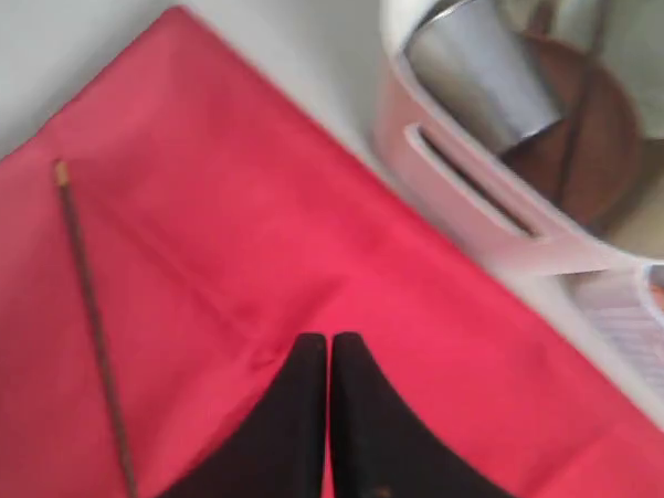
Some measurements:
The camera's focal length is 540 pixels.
- How far away from the viewer does the spot at pixel 162,80 sit (millimeters)?
- about 363 mm
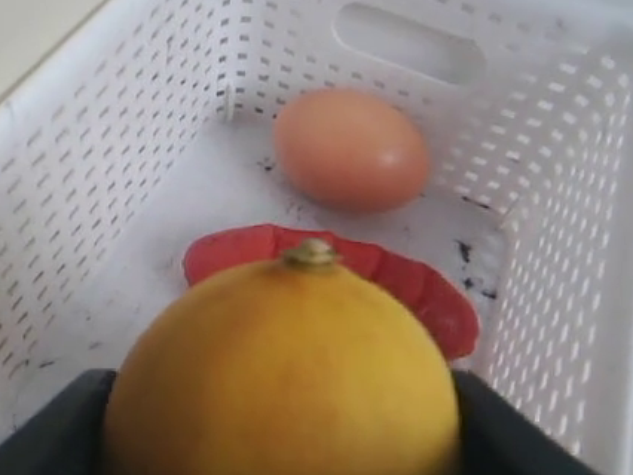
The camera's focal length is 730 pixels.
- How far away from the viewer does the spot at pixel 204,328 sit (millimeters)?
- about 96 mm
